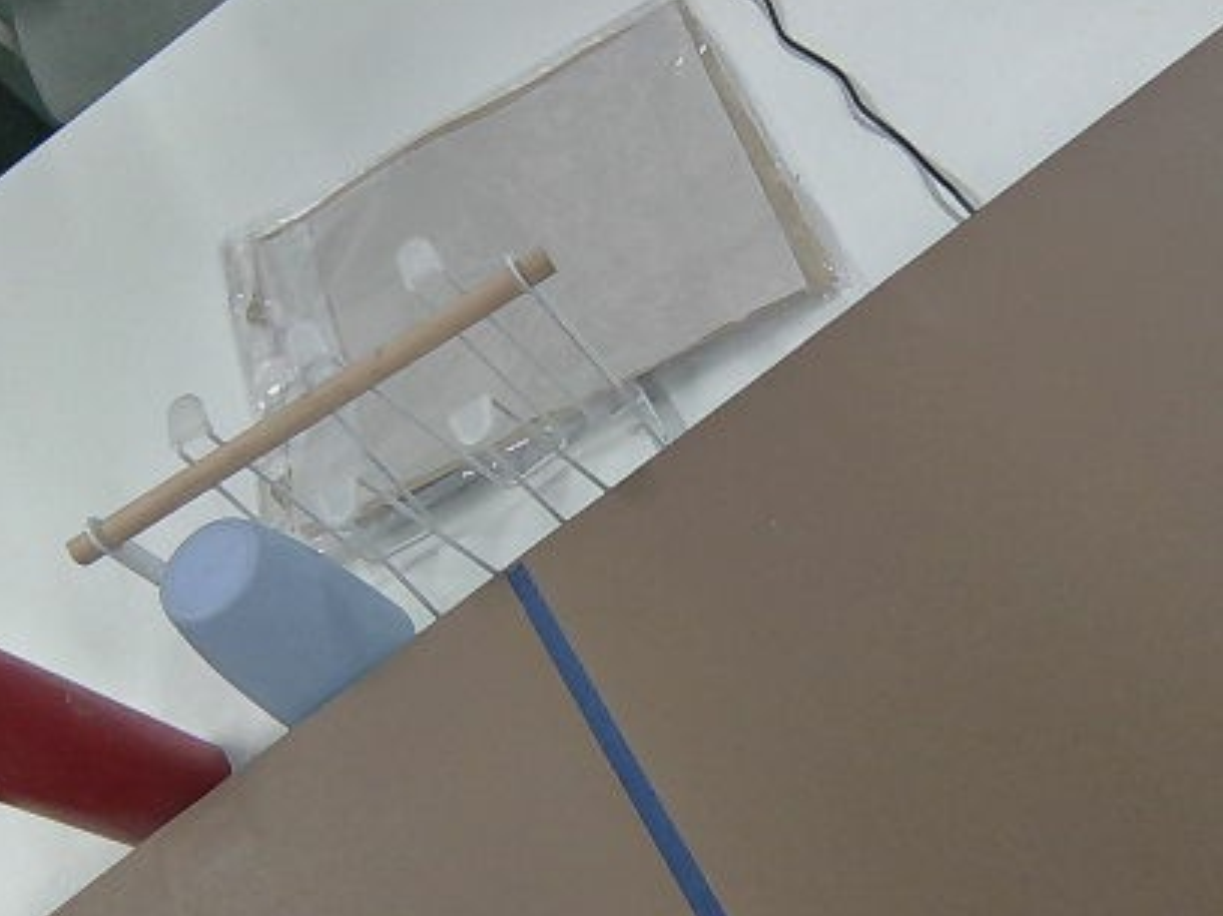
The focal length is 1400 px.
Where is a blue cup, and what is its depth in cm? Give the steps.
Position in the image: (286, 608)
Edge pixels: (180, 545), (358, 678)
Size in pixels = sqrt((358 - 180)**2 + (678 - 545)**2) = 222 px
Physical size ~ 9.6 cm
Distance = focal length * physical size / size in pixels = 1400 * 9.6 / 222 = 60.5 cm
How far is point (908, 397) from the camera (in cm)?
58.8
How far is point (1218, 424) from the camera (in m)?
0.535
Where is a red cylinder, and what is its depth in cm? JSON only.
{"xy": [1, 749], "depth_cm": 60.3}
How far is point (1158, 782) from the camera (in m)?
0.486
